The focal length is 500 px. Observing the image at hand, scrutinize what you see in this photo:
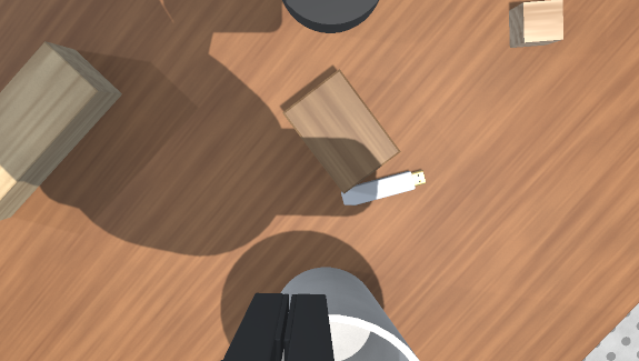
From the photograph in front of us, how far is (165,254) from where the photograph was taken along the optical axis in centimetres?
29.5

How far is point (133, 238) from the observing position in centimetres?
29.4

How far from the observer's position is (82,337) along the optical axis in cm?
30.2

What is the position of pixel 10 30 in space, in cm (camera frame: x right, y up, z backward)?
(-17.5, 8.5, -27.9)

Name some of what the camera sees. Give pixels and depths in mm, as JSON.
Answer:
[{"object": "block", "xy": [341, 131], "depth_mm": 260}, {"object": "plug", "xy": [383, 188], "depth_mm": 283}]

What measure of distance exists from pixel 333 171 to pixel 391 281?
8.1cm

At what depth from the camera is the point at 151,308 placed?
0.299 meters

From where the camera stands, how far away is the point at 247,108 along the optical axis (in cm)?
28.4

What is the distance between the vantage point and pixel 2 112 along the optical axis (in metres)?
0.253

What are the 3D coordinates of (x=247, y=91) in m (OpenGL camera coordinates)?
(-0.041, 0.051, -0.283)

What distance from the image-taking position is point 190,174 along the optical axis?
0.948 feet

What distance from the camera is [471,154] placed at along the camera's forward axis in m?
0.286
